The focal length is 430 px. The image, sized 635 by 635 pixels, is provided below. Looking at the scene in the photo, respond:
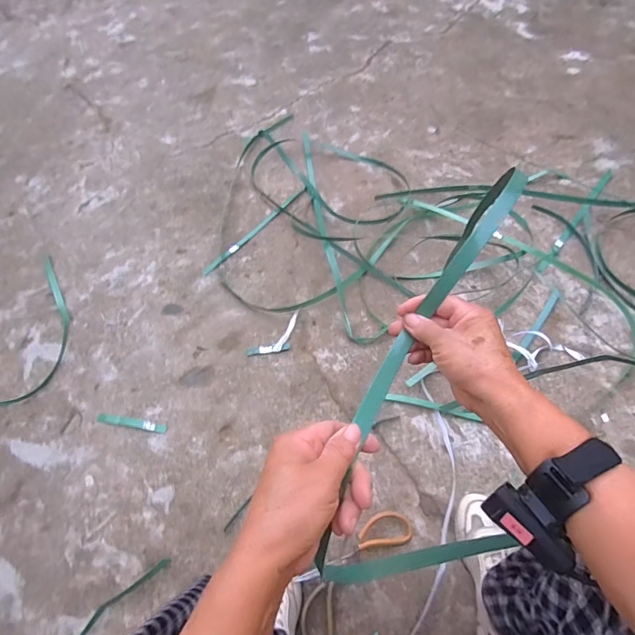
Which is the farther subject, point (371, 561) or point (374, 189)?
point (374, 189)

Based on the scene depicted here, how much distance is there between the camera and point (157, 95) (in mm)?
1576

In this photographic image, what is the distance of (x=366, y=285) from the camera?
1.05m

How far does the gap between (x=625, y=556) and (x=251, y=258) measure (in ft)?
3.24

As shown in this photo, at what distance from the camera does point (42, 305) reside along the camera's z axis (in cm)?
106.3

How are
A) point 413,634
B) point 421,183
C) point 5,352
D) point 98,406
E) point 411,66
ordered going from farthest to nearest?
point 411,66
point 421,183
point 5,352
point 98,406
point 413,634

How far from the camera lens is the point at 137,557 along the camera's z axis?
744 millimetres

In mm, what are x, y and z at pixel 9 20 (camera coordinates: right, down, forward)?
(-1403, -1352, 1977)

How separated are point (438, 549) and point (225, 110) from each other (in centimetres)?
147.9

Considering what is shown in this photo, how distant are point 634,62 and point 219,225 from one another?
154.4cm

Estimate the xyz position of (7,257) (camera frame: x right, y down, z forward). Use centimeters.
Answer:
(-83.7, -16.3, 117.4)

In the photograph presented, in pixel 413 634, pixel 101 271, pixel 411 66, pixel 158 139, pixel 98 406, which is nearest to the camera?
pixel 413 634

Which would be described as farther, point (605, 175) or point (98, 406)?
point (605, 175)

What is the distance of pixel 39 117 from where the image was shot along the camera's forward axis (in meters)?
1.55

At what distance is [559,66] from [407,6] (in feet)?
2.38

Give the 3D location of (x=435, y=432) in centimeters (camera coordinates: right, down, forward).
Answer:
(22.6, 22.1, 83.5)

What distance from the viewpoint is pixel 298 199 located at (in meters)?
1.25

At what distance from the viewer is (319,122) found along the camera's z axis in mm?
1455

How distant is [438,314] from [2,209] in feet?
4.60

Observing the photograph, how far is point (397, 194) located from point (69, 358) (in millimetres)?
930

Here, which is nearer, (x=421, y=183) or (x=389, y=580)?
(x=389, y=580)

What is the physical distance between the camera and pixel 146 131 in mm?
1472

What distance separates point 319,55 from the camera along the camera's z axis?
167.9 centimetres
